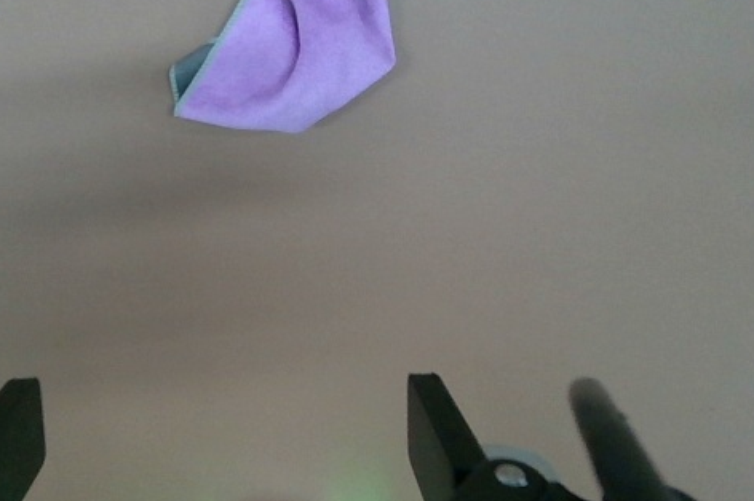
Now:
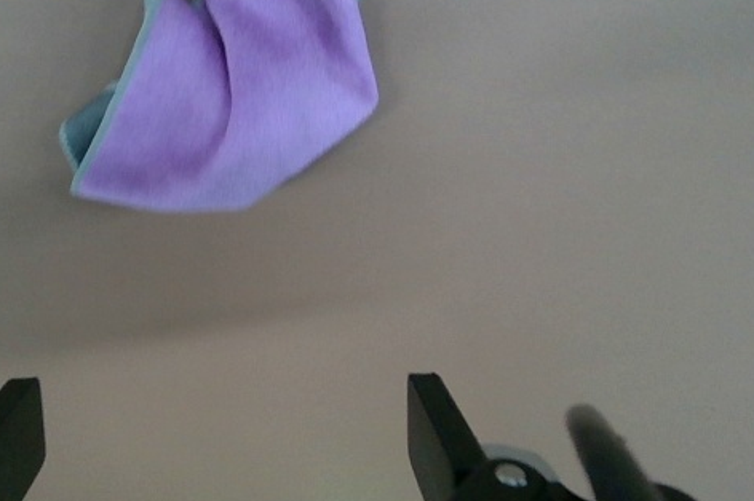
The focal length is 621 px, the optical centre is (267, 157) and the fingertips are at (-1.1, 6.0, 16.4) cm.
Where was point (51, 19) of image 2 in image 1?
out of view
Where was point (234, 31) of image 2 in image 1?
[303, 3]
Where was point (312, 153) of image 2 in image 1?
[349, 95]
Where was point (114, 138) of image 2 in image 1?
[210, 75]
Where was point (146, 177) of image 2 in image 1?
[231, 103]
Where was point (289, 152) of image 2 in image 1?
[334, 90]
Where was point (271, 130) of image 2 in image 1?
[324, 70]
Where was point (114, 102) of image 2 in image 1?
[214, 50]
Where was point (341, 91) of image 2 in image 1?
[372, 50]
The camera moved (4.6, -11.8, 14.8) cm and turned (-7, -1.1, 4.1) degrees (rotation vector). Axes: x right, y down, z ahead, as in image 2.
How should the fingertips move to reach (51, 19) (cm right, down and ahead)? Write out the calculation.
In image 1: out of view, so can't triangulate
Estimated depth ≈ 35.3 cm
Right of the camera = (x - centre x) × depth / focal length = (51 - 267) × 35.3 / 621 = -12.3 cm
Down from the camera = (y - centre y) × depth / focal length = (19 - 157) × 35.3 / 621 = -7.8 cm
From the fingertips = (right, down, depth) - fingertips = (-12.3, -7.8, 35.3) - (-1.1, 6.0, 16.4) = (-11.2, -13.8, 18.9) cm
Would the fingertips close on that exact spot? no
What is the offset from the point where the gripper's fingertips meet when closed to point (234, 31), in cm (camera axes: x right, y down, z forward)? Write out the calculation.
In image 1: (303, 3)
Lens distortion: small
Corrected for the turn = (303, 3) rotated by (7, 1.1, -4.1) degrees = (302, -83)
Shift in y = -83 - 31 = -114 px
Pixels from centre = -83 - 157 = -240 px
Depth = (focal length × move down - pixels from centre × move ahead) / shift = (621 × (-11.8) - (-240) × 14.8) / (-114) = (-7327.8 - (-3552)) / (-114) = -3775.8 / (-114) = 33.1 cm
Right of the camera = (x - centre x) × depth / focal length = (234 - 267) × 33.1 / 621 = -1.8 cm
Down from the camera = (y - centre y) × depth / focal length = (31 - 157) × 33.1 / 621 = -6.7 cm
From the fingertips = (right, down, depth) - fingertips = (-1.8, -6.7, 33.1) - (-1.1, 6.0, 16.4) = (-0.7, -12.7, 16.7) cm
Would the fingertips close on that exact spot? no
